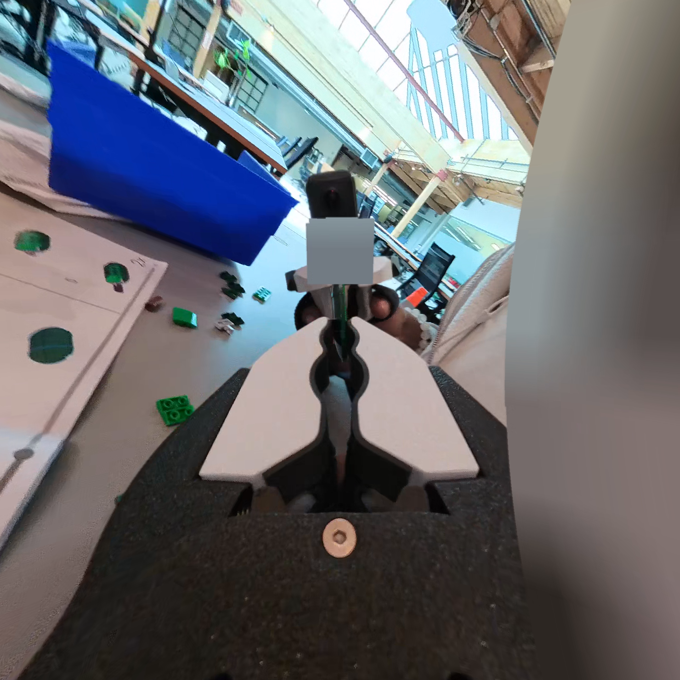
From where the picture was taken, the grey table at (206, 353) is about 216 millimeters away.
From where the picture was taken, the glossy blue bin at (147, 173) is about 261 millimeters away.
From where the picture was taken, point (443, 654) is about 38 millimeters away.
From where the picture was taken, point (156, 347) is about 191 millimeters away.
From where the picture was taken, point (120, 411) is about 147 millimeters away.
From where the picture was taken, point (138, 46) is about 3752 millimeters away.
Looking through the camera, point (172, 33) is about 4632 millimeters away.
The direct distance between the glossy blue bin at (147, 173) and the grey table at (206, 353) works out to 184 millimeters.
